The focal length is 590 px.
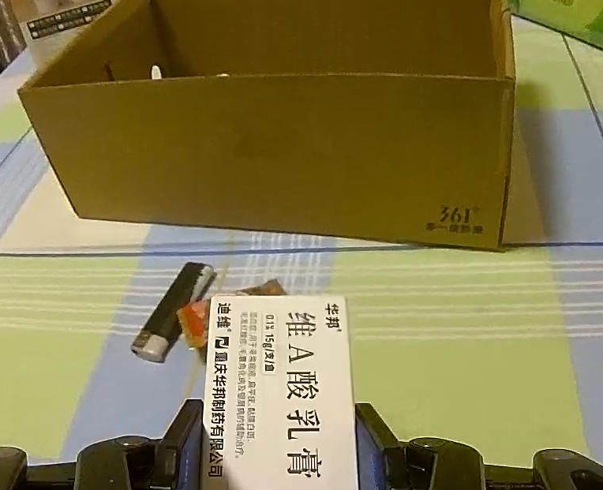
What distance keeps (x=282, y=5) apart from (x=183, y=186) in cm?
21.6

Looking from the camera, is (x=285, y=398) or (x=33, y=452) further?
(x=33, y=452)

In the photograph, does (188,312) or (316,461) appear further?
(188,312)

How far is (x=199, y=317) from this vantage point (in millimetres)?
363

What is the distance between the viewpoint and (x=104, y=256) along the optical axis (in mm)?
437

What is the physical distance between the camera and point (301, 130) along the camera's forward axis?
353 mm

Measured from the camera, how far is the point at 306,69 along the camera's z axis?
1.836 ft

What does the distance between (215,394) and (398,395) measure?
0.20 m

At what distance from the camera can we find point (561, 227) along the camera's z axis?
1.285 feet

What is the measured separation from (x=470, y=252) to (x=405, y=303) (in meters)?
0.06

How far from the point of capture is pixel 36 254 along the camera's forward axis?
0.45 metres

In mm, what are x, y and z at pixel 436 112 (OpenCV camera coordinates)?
(75, -75, 320)

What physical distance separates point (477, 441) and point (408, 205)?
0.512 feet

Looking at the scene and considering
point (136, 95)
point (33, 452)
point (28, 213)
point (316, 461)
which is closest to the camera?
point (316, 461)

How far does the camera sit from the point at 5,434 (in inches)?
12.86

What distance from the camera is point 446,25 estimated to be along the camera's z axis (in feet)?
1.59

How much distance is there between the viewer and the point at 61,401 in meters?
0.34

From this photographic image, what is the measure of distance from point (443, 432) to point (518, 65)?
416 mm

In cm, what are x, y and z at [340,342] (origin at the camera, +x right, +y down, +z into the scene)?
(1.0, 2.4, 14.3)

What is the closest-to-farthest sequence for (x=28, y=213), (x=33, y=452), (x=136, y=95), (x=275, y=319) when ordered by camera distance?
(x=275, y=319) < (x=33, y=452) < (x=136, y=95) < (x=28, y=213)

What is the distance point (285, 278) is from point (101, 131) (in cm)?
16.5

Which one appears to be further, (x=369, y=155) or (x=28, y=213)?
(x=28, y=213)

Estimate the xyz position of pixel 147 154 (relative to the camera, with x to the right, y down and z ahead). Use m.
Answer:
(-0.106, -0.064, 0.399)
